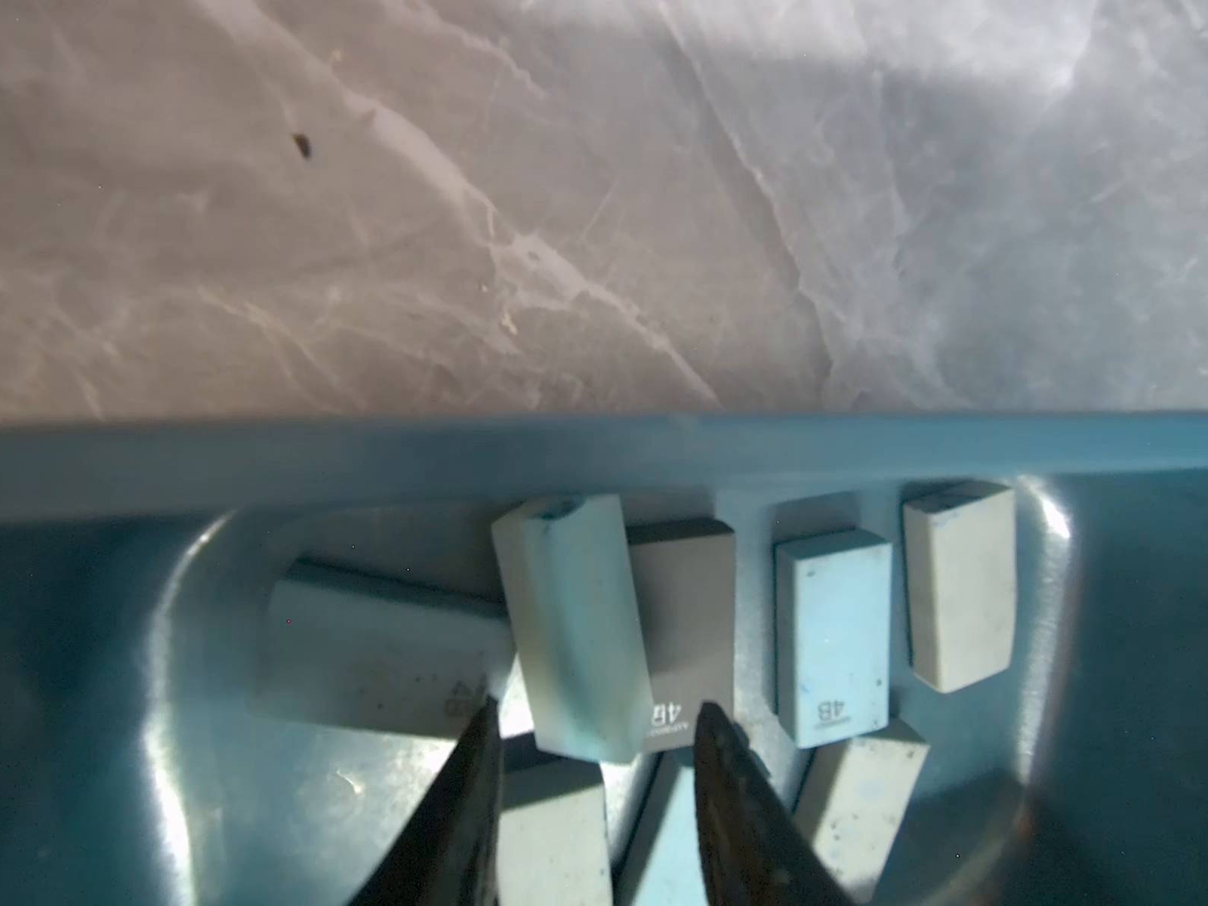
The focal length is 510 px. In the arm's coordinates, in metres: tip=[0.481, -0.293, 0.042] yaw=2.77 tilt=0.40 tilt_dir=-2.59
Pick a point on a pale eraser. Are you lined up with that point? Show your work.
Pale eraser: at (568, 612)
Where the gripper would land: (601, 726)
Gap right in the picture ≈ -0.006 m
Gap up in the picture ≈ 0.023 m
Picture right, in the arm's axes = (cos(yaw), sin(yaw)) = (cos(2.77), sin(2.77)) = (-0.932, 0.363)
Picture up, in the arm's axes = (-sin(yaw), cos(yaw)) = (-0.363, -0.932)
Move = gap right * picture right + gap up * picture up = -0.006 * (-0.932, 0.363) + 0.023 * (-0.363, -0.932) = (-0.003, -0.024) m
Target = tip + move = (0.481, -0.293) + (-0.003, -0.024) = (0.478, -0.317) m
Distance to move = sqrt((-0.003)^2 + (-0.024)^2) = 0.024 m
Lined up (within 0.02 m)? 0.024 >= 0.02, so no
